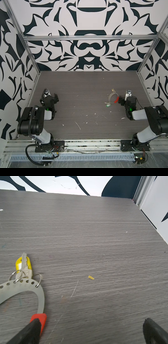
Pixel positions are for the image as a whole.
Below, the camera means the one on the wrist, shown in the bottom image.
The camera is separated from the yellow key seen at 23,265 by 17 cm.
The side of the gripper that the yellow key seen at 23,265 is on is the left.
